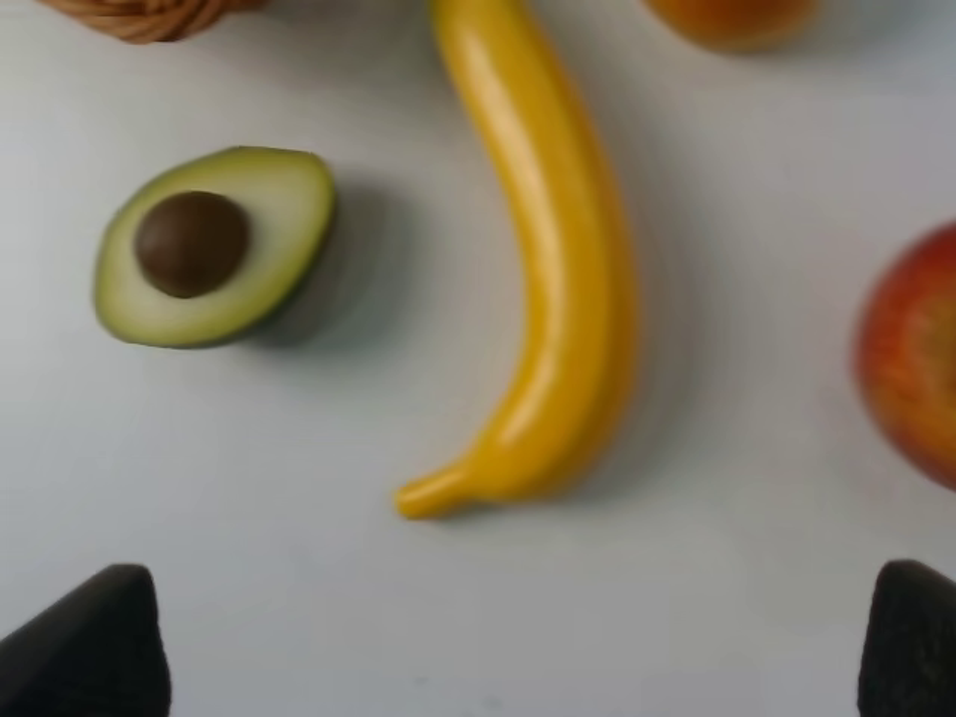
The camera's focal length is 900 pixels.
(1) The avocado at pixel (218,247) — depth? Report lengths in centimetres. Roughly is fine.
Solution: About 30cm.
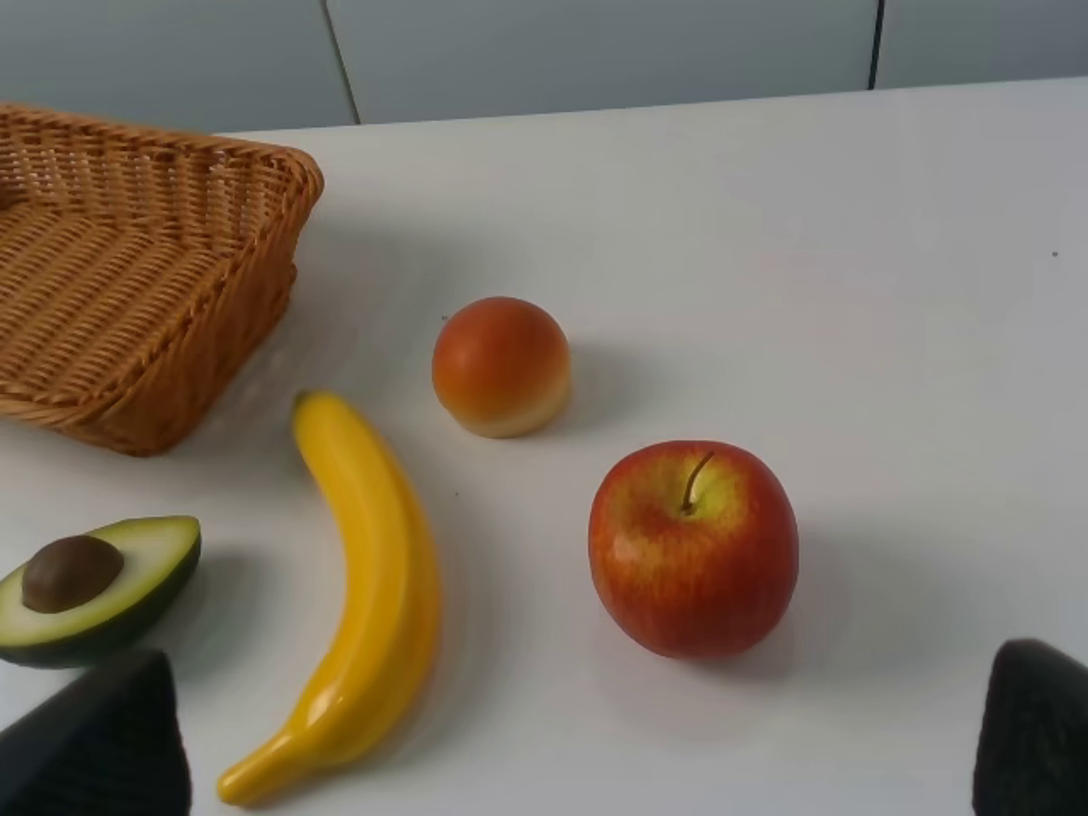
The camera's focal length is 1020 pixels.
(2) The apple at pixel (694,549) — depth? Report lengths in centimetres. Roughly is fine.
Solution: About 35cm.
